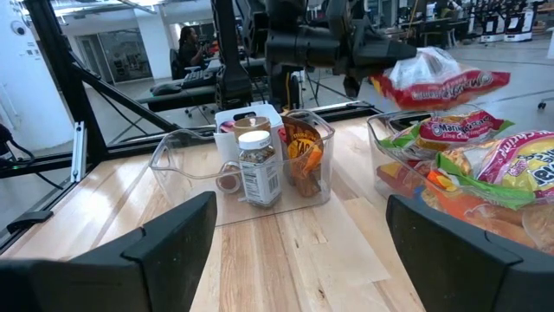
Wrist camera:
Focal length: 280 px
From this vantage point, how far off is the packet at pixel (x=437, y=82)? Answer: 31.3 centimeters
Looking at the image, is the packet at pixel (x=437, y=82) situated on the gripper's left or right? Answer: Right
